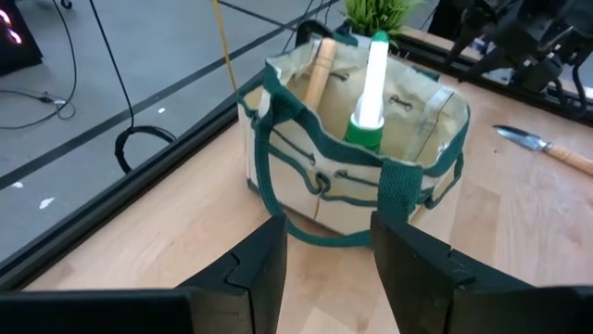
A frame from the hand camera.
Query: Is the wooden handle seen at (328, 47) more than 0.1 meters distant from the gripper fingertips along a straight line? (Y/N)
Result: Y
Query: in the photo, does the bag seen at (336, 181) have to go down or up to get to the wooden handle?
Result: up
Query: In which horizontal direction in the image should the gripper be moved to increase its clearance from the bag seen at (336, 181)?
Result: left
